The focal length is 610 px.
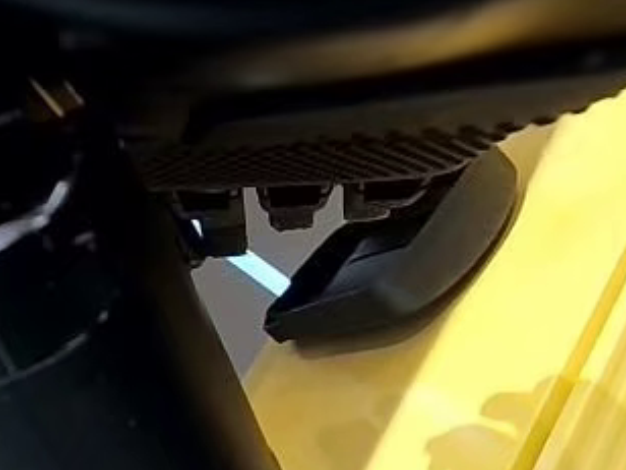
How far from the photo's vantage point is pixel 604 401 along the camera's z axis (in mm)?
243

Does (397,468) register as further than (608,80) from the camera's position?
Yes

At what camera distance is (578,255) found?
308 millimetres

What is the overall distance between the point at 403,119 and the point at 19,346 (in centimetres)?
4.1

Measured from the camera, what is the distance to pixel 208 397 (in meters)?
0.060

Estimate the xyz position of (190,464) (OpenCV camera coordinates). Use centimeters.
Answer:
(-1.2, 2.3, 5.8)

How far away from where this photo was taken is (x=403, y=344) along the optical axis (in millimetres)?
387

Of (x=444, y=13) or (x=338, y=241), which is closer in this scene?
(x=444, y=13)

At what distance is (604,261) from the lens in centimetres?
28.8

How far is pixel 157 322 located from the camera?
0.055m

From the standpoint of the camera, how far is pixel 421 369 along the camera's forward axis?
352 millimetres

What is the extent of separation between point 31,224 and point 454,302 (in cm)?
33.5

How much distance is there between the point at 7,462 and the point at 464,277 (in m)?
0.332

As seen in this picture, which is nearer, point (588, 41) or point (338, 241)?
point (588, 41)

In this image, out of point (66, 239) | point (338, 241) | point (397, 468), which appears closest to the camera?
point (66, 239)

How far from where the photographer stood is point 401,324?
383 mm

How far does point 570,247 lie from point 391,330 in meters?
0.116

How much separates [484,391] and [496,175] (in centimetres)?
13.8

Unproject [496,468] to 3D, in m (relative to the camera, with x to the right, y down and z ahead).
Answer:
(0.073, 0.093, 0.249)

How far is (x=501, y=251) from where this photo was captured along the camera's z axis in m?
0.366

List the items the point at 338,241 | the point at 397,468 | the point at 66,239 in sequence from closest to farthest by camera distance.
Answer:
the point at 66,239 → the point at 397,468 → the point at 338,241

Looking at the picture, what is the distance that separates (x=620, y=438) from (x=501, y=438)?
0.138 feet

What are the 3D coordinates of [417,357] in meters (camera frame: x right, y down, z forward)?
(0.060, 0.071, 0.365)
